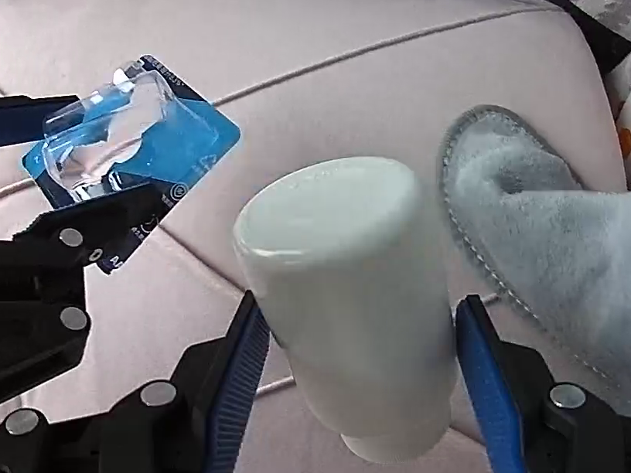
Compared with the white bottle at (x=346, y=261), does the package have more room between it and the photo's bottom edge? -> yes
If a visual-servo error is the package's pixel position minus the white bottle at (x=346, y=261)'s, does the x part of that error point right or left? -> left
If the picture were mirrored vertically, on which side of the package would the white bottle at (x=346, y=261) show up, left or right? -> right
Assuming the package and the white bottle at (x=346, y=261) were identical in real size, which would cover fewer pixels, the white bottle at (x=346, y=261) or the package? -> the package
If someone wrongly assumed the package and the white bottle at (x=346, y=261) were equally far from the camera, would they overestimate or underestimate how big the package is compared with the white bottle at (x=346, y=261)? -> underestimate
